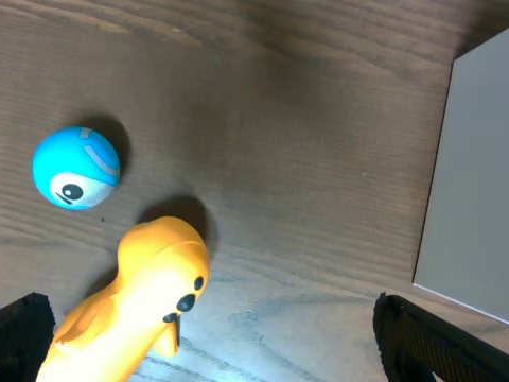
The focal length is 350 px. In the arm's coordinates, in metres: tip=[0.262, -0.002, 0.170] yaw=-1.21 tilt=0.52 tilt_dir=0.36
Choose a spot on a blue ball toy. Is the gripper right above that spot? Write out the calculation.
Blue ball toy: pixel (75, 159)
Where the gripper would land: (207, 255)
Gap right in the picture ≈ -0.087 m
Gap up in the picture ≈ 0.062 m
Picture right, in the arm's axes = (cos(yaw), sin(yaw)) = (cos(-1.21), sin(-1.21)) = (0.353, -0.936)
Picture up, in the arm's axes = (-sin(yaw), cos(yaw)) = (0.936, 0.353)
Move = gap right × picture right + gap up × picture up = -0.087 × (0.353, -0.936) + 0.062 × (0.936, 0.353) = (0.027, 0.103) m
Target = tip + move = (0.262, -0.002) + (0.027, 0.103) = (0.289, 0.101) m
Distance to move = √(0.027² + 0.103²) = 0.106 m
Lined up (within 0.02 m)? 0.106 ≥ 0.02, so no
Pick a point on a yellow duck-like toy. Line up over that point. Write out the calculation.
Yellow duck-like toy: pixel (120, 323)
Where the gripper would land: (207, 255)
Gap right in the picture ≈ -0.053 m
Gap up in the picture ≈ -0.040 m
Picture right, in the arm's axes = (cos(yaw), sin(yaw)) = (cos(-1.21), sin(-1.21)) = (0.353, -0.936)
Picture up, in the arm's axes = (-sin(yaw), cos(yaw)) = (0.936, 0.353)
Move = gap right × picture right + gap up × picture up = -0.053 × (0.353, -0.936) + (-0.040) × (0.936, 0.353) = (-0.056, 0.035) m
Target = tip + move = (0.262, -0.002) + (-0.056, 0.035) = (0.206, 0.033) m
Distance to move = √((-0.056)² + 0.035²) = 0.066 m
Lined up before the move (within 0.02 m)? 0.066 ≥ 0.02, so no
